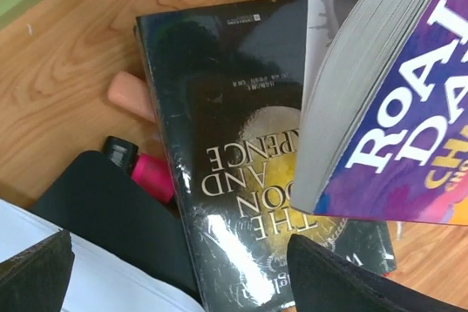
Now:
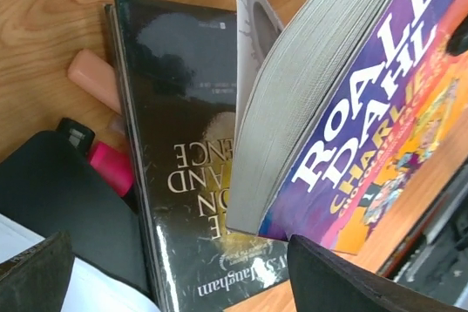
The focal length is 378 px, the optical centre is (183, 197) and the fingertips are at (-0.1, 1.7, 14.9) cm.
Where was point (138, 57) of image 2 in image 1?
[163, 70]
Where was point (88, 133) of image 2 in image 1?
[130, 147]
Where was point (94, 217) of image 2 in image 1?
[137, 224]
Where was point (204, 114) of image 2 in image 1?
[240, 113]
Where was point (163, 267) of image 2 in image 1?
[202, 270]
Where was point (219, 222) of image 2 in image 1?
[263, 222]
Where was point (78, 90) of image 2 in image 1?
[119, 109]
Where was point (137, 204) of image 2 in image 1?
[182, 209]
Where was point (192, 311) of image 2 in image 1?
out of view
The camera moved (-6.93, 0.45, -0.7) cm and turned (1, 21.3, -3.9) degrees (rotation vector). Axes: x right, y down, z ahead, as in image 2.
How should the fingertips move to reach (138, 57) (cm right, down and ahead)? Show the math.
In image 1: (163, 70)
Lens distortion: small
Corrected for the turn = (163, 70) rotated by (-1, -21.3, 3.9) degrees = (23, 60)
Parallax in x = 23 − 138 = -115 px
Pixels from centre = 23 − 183 = -160 px
Depth = (focal length × move right − pixels from centre × move ahead) ÷ parallax = (378 × (-6.93) − (-160) × (-0.7)) ÷ (-115) = (-2619.54 − 112) ÷ (-115) = -2731.54 ÷ (-115) = 23.8 cm
Right of the camera = (x − centre x) × depth ÷ focal length = (138 − 183) × 23.8 ÷ 378 = -2.8 cm
Down from the camera = (y − centre y) × depth ÷ focal length = (57 − 197) × 23.8 ÷ 378 = -8.8 cm
From the fingertips = (right, down, depth) − fingertips = (-2.8, -8.8, 23.8) − (-0.1, 1.7, 14.9) = (-2.7, -10.5, 8.9) cm
If I closed now, would that point be between the fingertips? no
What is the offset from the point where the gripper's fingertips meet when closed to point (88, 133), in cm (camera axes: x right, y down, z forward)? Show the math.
In image 1: (130, 147)
Lens distortion: small
Corrected for the turn = (130, 147) rotated by (-1, -21.3, 3.9) degrees = (-24, 138)
Parallax in x = -24 − 88 = -112 px
Pixels from centre = -24 − 183 = -207 px
Depth = (focal length × move right − pixels from centre × move ahead) ÷ parallax = (378 × (-6.93) − (-207) × (-0.7)) ÷ (-112) = (-2619.54 − 144.9) ÷ (-112) = -2764.44 ÷ (-112) = 24.7 cm
Right of the camera = (x − centre x) × depth ÷ focal length = (88 − 183) × 24.7 ÷ 378 = -6.2 cm
Down from the camera = (y − centre y) × depth ÷ focal length = (133 − 197) × 24.7 ÷ 378 = -4.2 cm
From the fingertips = (right, down, depth) − fingertips = (-6.2, -4.2, 24.7) − (-0.1, 1.7, 14.9) = (-6.1, -5.9, 9.8) cm
If I closed now, would that point be between the fingertips? no
